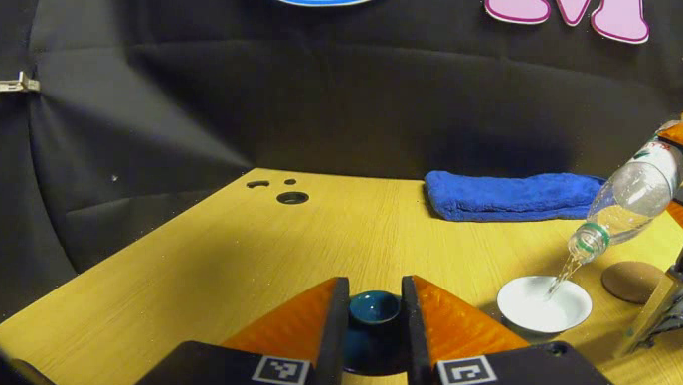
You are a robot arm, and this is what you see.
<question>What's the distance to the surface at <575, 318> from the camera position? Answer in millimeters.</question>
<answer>I'd say 159 mm.</answer>
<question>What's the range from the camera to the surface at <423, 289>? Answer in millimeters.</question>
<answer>The camera is 135 mm from the surface at <423, 289>.</answer>
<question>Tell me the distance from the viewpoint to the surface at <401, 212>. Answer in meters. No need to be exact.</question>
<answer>It's roughly 0.48 m from the lens.</answer>
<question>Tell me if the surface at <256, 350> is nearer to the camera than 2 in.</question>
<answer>No</answer>
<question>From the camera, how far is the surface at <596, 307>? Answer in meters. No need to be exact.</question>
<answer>About 0.21 m from the camera.</answer>
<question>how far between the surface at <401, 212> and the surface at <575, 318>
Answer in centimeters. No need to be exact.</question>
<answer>I get 34 cm.</answer>
